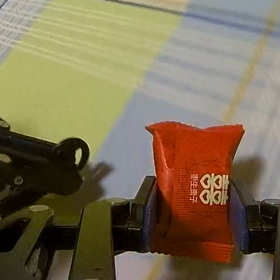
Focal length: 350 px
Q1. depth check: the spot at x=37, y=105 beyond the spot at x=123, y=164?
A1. yes

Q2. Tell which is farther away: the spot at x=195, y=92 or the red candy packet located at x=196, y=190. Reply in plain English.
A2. Checking the spot at x=195, y=92 against the red candy packet located at x=196, y=190, the farther from the camera turns out to be the spot at x=195, y=92.

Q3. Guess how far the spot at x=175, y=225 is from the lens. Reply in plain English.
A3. Measured from the camera, the spot at x=175, y=225 is 13.8 centimetres away.

